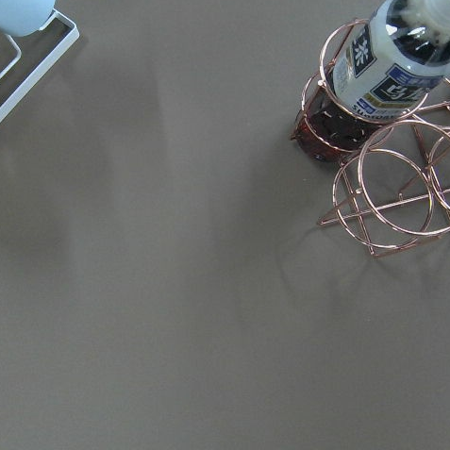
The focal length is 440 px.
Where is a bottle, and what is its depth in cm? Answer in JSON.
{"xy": [409, 44], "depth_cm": 25.5}
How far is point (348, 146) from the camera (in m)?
0.382
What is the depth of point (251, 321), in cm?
39.7
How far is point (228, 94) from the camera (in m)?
0.442
